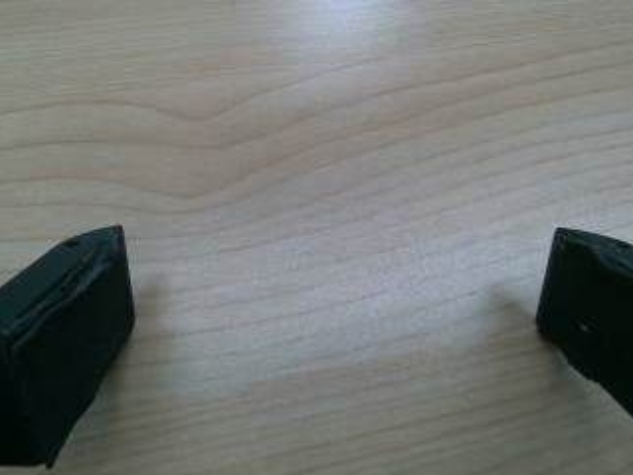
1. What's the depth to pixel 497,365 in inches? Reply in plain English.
About 3.7 inches from the camera.
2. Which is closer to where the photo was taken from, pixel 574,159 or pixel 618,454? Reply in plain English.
Pixel 618,454 is nearer the lens.
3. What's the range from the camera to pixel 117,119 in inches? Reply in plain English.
Its depth is about 4.6 inches.
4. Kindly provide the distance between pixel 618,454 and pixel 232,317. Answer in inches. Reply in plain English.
It comes to 3.3 inches.
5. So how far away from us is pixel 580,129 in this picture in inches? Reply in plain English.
It's 4.8 inches away.
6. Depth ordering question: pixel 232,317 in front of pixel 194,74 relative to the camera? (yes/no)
yes
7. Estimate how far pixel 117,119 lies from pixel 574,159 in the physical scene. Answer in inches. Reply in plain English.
I get 4.9 inches.
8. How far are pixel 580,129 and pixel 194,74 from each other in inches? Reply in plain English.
4.4 inches
